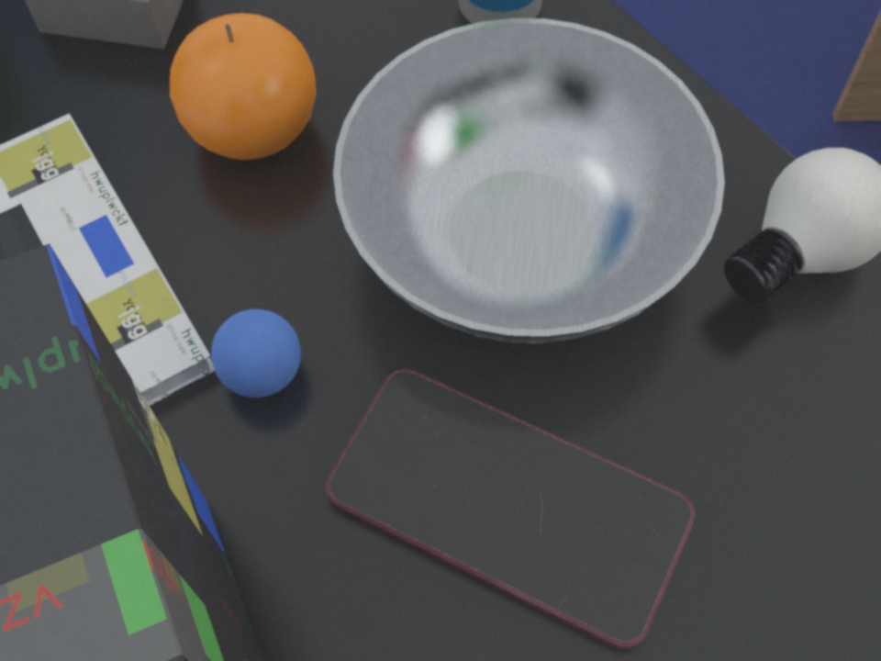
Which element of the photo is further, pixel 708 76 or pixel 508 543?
pixel 708 76

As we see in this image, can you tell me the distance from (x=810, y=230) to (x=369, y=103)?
0.693 feet

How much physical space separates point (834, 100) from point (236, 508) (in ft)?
4.64

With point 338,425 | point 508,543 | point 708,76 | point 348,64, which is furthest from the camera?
point 708,76

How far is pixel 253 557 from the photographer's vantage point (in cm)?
47.6

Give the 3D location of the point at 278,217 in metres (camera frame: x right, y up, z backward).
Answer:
(-0.082, 0.057, -0.558)

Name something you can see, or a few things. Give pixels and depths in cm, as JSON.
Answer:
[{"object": "bulb", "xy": [812, 223], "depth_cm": 49.5}, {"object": "bowl", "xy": [529, 179], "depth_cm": 56.2}]

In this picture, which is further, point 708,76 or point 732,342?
point 708,76

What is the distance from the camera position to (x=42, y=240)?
1.759 feet

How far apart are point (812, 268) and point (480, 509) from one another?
0.619 feet

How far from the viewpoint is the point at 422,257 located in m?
0.53

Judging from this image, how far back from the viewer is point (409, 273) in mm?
518

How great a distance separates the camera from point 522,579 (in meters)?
0.46

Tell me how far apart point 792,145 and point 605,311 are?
4.013 ft

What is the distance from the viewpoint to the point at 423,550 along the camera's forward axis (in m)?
0.47

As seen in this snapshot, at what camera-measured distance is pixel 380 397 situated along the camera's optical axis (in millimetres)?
501

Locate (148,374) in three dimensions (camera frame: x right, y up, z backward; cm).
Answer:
(-13.3, -2.0, -50.1)

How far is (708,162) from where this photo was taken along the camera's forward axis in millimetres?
506
